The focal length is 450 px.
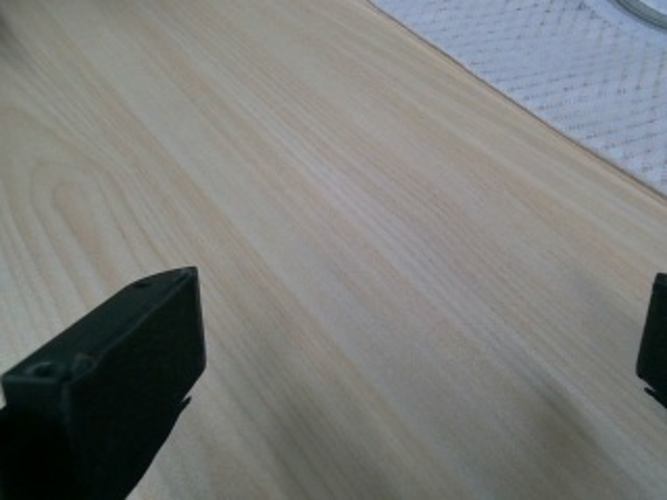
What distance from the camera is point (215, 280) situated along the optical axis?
0.136 meters

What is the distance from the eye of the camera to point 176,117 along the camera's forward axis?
174mm

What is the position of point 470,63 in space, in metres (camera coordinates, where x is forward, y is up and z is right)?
(0.174, 0.074, 0.054)

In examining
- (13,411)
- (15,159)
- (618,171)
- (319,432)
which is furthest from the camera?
(15,159)

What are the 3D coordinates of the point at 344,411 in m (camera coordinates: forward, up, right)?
(0.112, -0.040, 0.003)

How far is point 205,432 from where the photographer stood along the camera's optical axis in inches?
4.47

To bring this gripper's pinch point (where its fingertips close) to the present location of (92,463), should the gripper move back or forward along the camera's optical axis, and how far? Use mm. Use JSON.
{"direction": "back", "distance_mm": 50}

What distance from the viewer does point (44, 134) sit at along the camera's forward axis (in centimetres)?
17.6

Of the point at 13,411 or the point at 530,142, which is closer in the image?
the point at 13,411

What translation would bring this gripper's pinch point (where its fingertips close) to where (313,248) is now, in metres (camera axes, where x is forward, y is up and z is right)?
(0.027, 0.007, -0.025)

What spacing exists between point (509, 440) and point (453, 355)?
24 millimetres

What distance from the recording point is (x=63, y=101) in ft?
0.606

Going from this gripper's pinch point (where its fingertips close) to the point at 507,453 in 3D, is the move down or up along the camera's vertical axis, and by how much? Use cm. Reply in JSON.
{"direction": "down", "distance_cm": 4.1}

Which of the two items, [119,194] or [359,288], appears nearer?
[359,288]

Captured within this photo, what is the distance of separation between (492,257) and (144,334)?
0.096 meters

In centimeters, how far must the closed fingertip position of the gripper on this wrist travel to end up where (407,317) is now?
1.7

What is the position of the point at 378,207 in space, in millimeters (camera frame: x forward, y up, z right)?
(143, 14, 15)

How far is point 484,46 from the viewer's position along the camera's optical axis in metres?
0.179

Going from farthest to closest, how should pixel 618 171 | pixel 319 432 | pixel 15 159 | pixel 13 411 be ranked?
1. pixel 15 159
2. pixel 618 171
3. pixel 319 432
4. pixel 13 411

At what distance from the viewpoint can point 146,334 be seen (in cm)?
7.2

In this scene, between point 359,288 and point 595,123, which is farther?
point 595,123

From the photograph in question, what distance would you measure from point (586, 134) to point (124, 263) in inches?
6.19

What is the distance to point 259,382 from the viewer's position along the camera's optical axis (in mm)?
118

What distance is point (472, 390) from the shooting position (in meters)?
0.111

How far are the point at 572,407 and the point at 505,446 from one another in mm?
20

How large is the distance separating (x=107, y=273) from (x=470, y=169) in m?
0.117

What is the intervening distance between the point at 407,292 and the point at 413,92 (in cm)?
8.4
